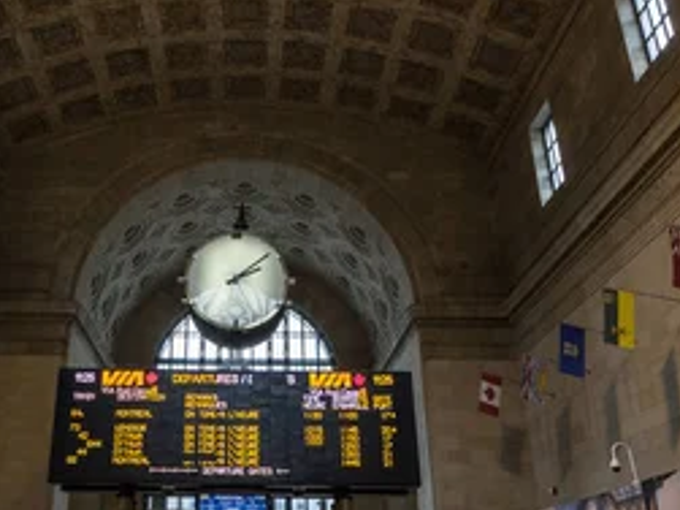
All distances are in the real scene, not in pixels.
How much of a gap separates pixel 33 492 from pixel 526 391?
1345cm

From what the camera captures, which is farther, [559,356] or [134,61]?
[134,61]

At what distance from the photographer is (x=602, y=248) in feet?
62.3

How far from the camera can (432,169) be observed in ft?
87.1

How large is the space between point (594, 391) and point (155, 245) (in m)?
17.4

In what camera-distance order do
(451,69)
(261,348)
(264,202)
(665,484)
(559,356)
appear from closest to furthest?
1. (665,484)
2. (559,356)
3. (451,69)
4. (264,202)
5. (261,348)

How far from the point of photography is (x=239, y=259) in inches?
1070

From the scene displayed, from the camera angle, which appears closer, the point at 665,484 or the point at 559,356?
the point at 665,484

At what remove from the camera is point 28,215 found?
2470 cm

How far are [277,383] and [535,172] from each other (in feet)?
37.9

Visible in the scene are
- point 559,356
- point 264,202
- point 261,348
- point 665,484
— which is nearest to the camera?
point 665,484

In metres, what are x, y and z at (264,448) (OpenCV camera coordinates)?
(-1.40, 3.47, 14.35)

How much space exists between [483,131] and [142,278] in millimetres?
14745

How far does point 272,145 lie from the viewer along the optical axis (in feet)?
86.8

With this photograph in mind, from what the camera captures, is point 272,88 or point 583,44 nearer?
point 583,44

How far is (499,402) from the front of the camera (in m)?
23.2

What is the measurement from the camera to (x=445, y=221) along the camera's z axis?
26.0 meters

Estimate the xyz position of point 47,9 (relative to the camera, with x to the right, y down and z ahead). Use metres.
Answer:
(-7.97, -6.67, 20.99)

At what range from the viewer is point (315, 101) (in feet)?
87.9

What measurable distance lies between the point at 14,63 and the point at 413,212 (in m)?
12.9

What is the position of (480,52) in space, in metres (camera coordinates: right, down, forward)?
(3.84, -5.67, 23.22)

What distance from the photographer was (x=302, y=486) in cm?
1414

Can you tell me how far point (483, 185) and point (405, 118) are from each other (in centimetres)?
334
